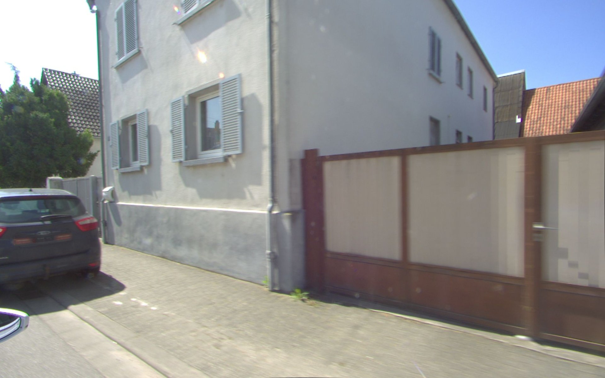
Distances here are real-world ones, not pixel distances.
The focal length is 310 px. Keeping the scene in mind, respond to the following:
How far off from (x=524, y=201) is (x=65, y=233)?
611cm

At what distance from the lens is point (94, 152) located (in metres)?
17.8

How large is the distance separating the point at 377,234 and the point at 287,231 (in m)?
1.20

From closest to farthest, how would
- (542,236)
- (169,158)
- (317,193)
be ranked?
(542,236) → (317,193) → (169,158)

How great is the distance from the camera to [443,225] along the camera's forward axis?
3.37 meters

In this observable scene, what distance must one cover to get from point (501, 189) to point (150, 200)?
6777 mm

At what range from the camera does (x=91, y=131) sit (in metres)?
16.9

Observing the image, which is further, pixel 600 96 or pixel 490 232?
pixel 600 96

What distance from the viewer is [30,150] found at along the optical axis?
1449 cm

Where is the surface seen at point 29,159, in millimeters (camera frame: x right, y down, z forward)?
(-12746, -1591, 14418)

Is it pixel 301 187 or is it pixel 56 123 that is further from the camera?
pixel 56 123

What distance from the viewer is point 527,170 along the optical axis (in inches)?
114

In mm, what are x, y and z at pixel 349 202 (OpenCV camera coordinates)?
(617, 100, 4052)

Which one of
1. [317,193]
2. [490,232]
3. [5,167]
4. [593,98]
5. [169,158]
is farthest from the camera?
[5,167]

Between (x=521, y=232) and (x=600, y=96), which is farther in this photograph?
(x=600, y=96)

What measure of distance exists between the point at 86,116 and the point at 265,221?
18959 millimetres

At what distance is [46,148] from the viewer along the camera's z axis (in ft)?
47.1

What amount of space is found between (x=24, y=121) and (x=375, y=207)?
18.1 m

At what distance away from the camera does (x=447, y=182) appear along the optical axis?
10.9 ft

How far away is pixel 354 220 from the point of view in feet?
13.2

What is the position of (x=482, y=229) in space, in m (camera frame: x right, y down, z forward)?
(1.82, 0.34, 3.14)

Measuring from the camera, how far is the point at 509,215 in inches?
117

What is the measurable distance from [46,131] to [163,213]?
1259 cm
